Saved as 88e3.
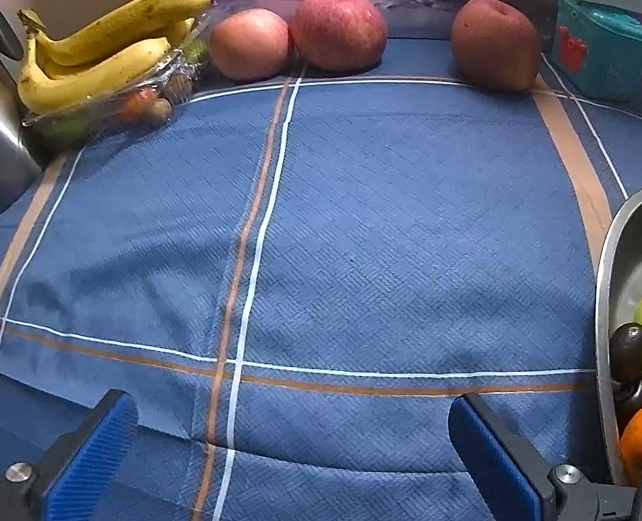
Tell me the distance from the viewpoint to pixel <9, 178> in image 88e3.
10.6 inches
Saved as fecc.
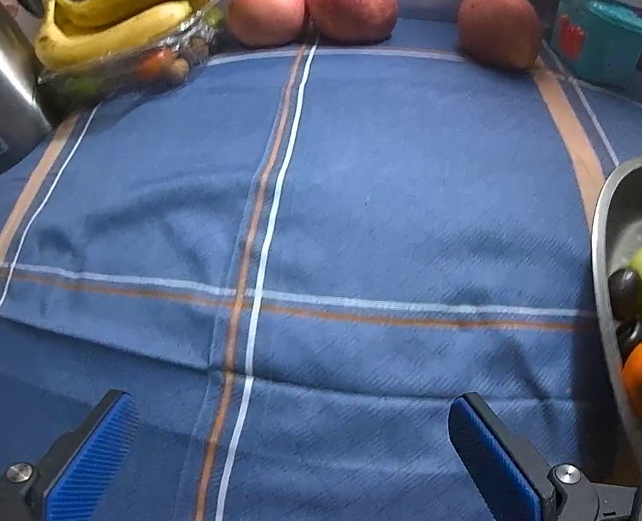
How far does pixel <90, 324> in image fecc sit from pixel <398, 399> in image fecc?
6.8 inches
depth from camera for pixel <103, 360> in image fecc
6.9 inches
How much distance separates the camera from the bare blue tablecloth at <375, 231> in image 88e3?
8.0 inches
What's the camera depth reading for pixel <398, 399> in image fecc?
6.1 inches
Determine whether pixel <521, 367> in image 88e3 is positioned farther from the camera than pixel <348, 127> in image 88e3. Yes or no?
no
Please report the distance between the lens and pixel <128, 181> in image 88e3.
10.2 inches
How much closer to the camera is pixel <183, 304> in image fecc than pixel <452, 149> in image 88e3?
1.5 inches
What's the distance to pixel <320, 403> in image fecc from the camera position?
6.2 inches
